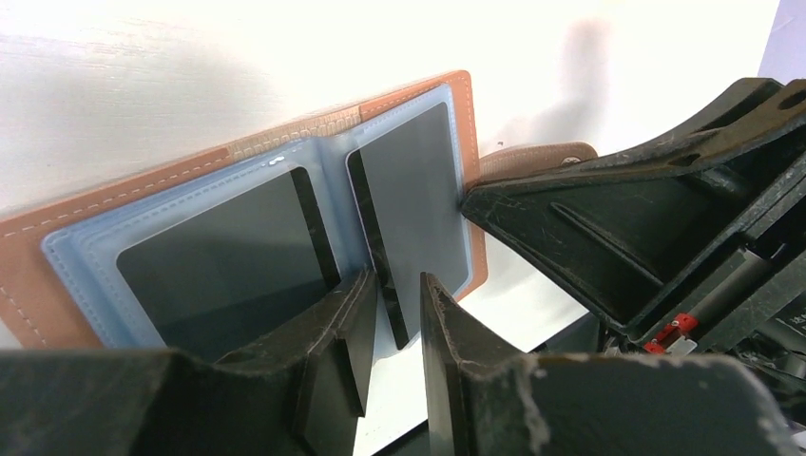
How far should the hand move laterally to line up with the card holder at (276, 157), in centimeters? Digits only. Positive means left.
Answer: 3.4
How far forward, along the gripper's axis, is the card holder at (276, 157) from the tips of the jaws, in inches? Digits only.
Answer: 0.5
